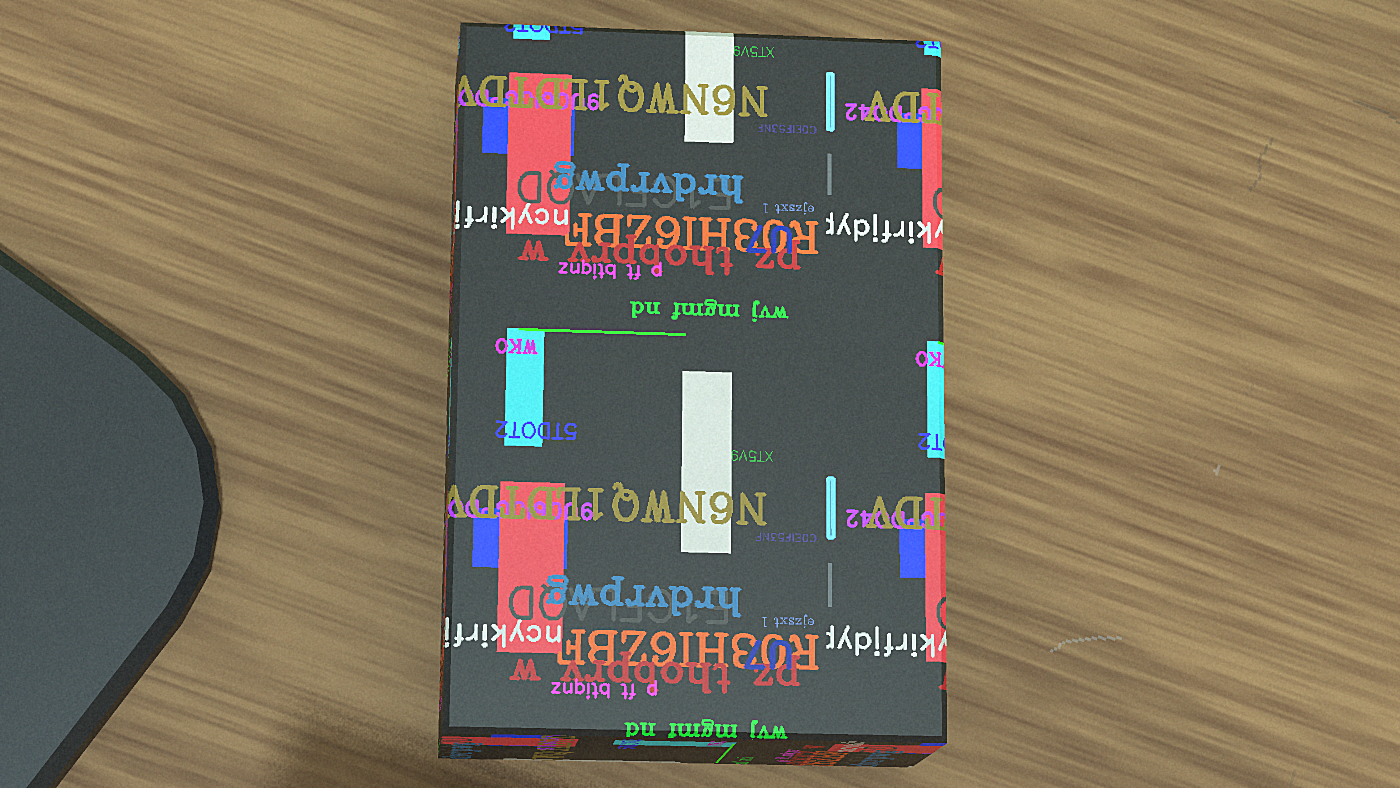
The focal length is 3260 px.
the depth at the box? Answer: 16.6 inches.
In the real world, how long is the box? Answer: 3.8 inches.
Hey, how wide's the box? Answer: 2.5 inches.
